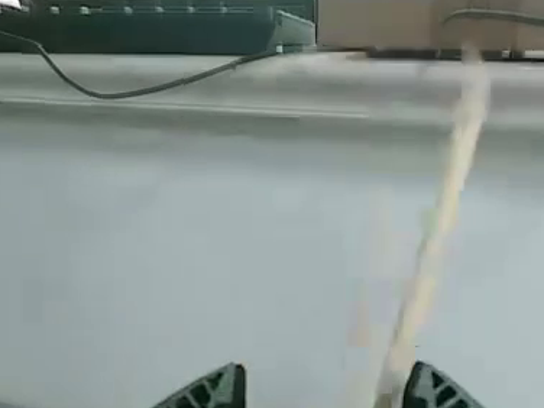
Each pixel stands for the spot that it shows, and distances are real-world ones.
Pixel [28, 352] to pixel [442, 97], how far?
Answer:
36.2 cm
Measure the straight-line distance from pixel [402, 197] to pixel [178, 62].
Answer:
14.1 cm
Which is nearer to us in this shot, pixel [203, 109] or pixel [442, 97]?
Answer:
Pixel [442, 97]
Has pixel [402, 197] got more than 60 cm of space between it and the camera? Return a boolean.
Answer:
False
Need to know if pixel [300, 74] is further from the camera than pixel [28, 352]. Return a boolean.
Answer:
False
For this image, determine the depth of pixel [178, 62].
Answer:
35.8 cm
